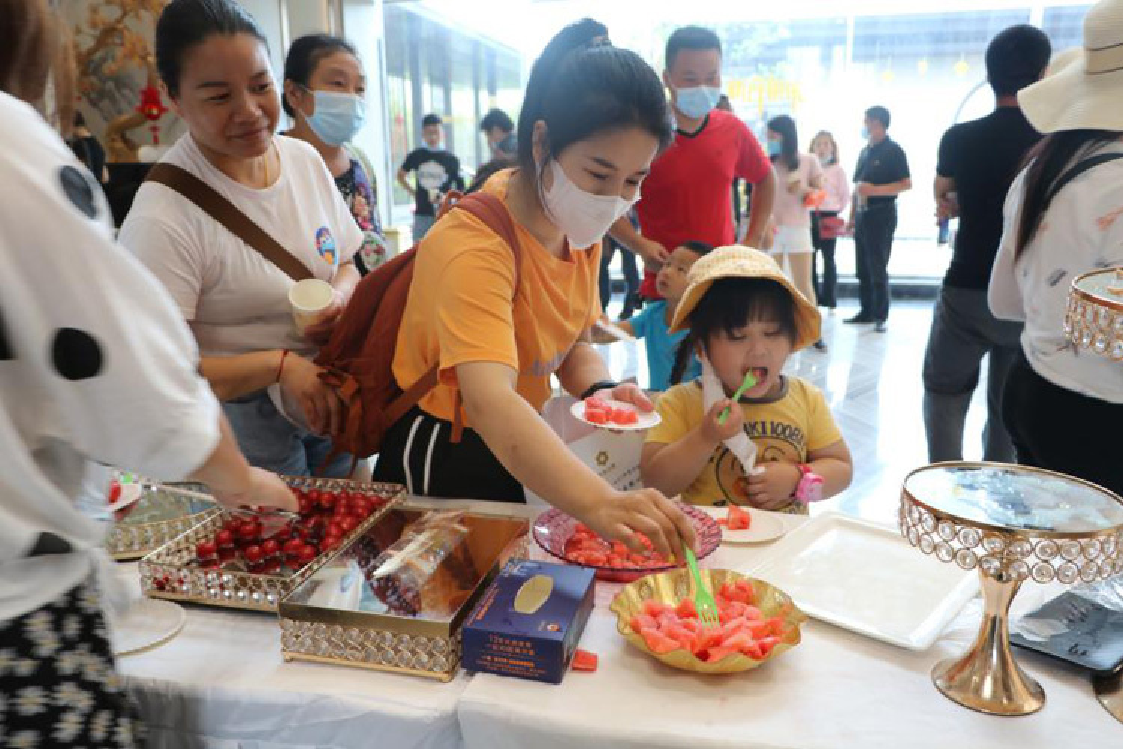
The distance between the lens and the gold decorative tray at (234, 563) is 1.52 m.
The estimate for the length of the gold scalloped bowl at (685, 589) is 0.25 m.
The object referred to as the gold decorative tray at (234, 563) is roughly 0.38 m long.
